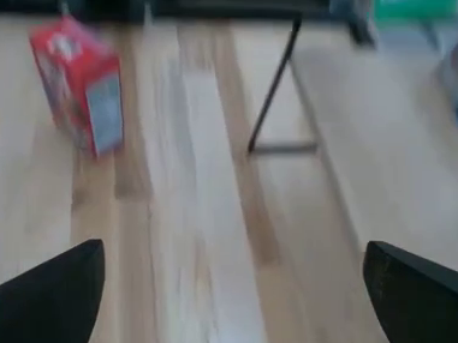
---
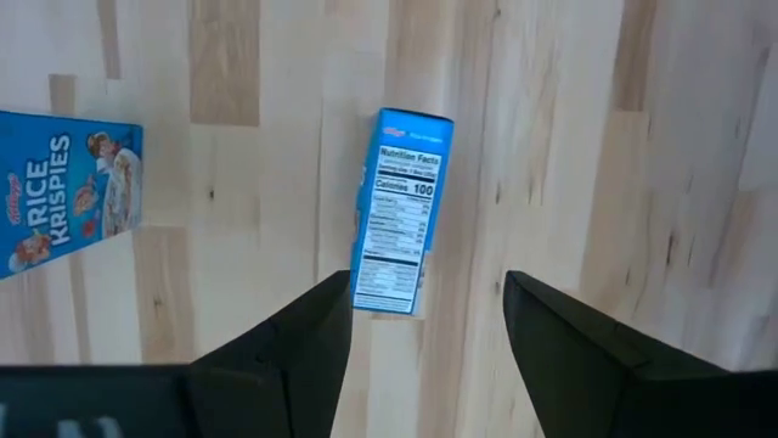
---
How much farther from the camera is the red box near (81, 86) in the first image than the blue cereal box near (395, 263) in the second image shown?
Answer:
8.8 centimeters
